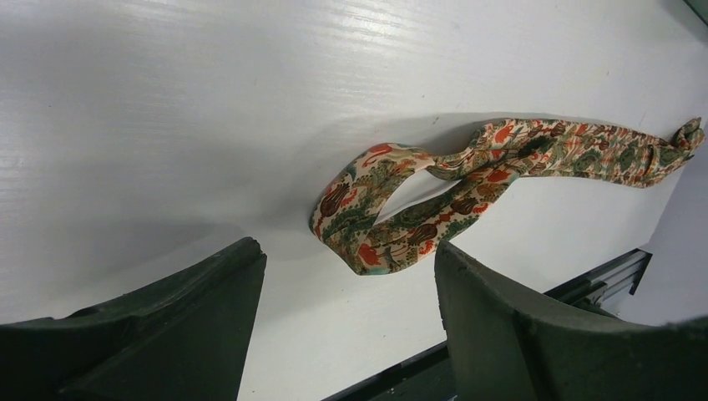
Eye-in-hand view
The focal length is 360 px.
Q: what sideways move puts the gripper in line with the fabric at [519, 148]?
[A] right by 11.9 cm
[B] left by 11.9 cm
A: A
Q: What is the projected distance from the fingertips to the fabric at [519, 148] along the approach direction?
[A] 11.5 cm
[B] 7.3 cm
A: A
